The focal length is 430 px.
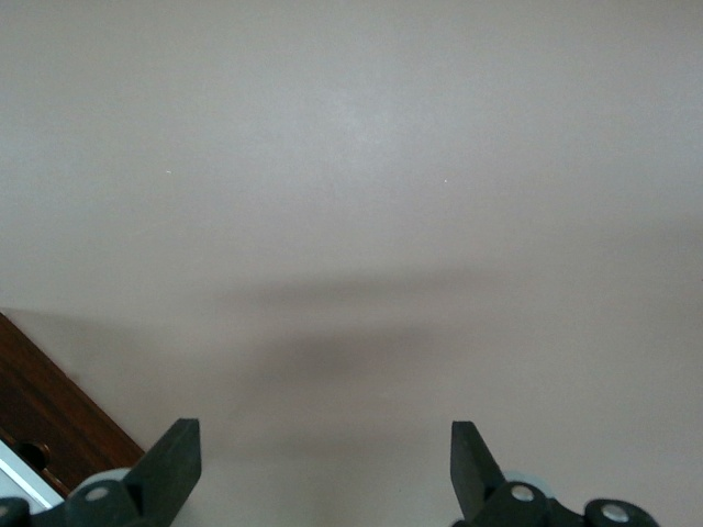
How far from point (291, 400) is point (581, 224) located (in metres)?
0.438

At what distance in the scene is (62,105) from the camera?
49.7 cm

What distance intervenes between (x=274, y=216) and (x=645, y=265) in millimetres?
473

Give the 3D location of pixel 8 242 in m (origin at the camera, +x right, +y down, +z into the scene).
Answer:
(-0.434, -0.035, 0.530)

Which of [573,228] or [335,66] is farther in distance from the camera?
[573,228]

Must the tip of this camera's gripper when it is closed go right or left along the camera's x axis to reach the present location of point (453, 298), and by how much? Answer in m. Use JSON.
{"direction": "right", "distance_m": 0.138}

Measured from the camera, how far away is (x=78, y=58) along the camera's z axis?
0.486m

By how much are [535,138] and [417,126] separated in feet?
0.464

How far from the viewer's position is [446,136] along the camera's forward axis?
50.5 centimetres

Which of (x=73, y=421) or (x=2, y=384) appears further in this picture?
(x=73, y=421)

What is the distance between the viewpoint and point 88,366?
22.35 inches

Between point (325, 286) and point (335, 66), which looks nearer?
point (335, 66)

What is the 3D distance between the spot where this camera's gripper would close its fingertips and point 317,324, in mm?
393

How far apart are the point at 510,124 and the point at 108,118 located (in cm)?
47.5

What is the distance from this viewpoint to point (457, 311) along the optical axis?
551mm

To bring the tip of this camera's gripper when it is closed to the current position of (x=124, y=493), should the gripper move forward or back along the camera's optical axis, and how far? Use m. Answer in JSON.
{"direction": "back", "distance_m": 0.061}

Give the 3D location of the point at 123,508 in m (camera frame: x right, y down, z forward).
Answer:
(-0.053, 0.055, 0.097)

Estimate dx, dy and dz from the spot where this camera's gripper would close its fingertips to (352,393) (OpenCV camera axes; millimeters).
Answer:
(9, 115, 411)

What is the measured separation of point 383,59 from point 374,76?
2.1cm

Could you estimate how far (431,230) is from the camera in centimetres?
52.8

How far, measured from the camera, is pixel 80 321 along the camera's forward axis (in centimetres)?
55.3

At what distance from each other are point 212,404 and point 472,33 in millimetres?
567

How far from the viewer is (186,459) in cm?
13.5

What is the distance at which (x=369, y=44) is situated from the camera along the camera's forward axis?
483 mm

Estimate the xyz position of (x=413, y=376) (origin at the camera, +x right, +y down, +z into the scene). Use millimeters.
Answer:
(79, 142, 570)
